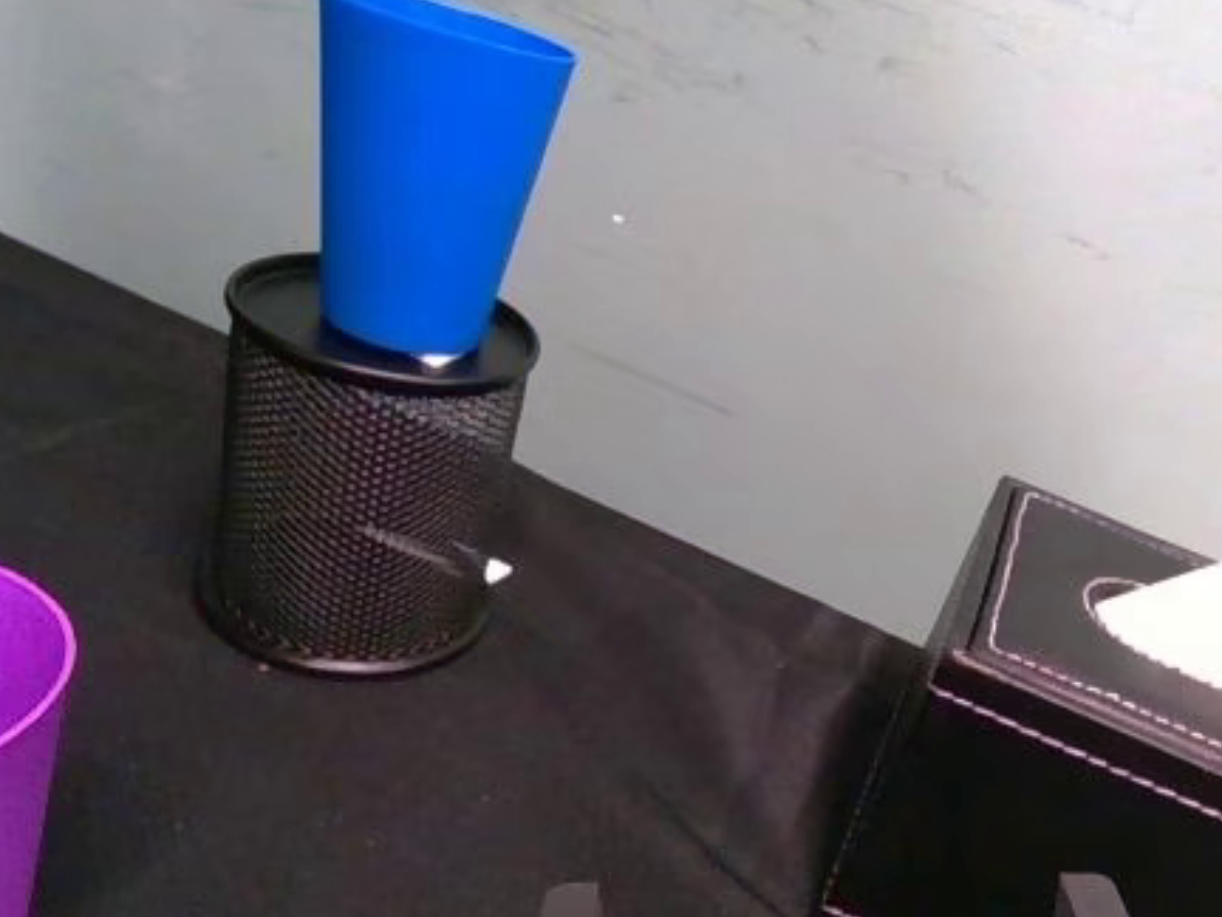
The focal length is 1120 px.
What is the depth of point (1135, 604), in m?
0.292
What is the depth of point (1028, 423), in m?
0.658
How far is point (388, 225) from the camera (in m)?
0.275
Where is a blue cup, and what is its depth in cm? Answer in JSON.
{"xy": [445, 94], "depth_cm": 25.8}
